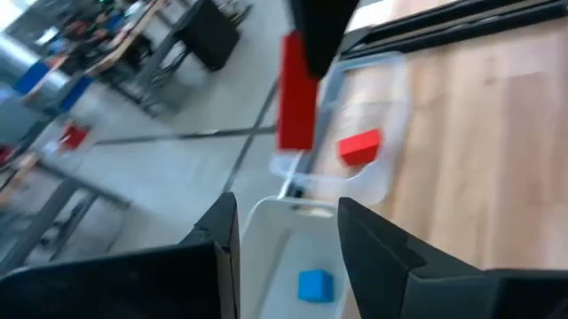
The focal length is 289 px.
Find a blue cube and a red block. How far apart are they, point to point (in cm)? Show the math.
Blue cube: at (315, 285), depth ~ 31.4 cm
Red block: at (359, 147), depth ~ 38.4 cm
Difference across the image ~ 16.9 cm
Depth difference = 38.4 - 31.4 = 7.0 cm
Straight-line distance = sqrt(difference across the image**2 + depth difference**2) = sqrt(16.9**2 + 7.0**2) = 18.3 cm
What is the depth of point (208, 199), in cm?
211.1
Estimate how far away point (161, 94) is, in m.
3.513
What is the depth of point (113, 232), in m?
2.602
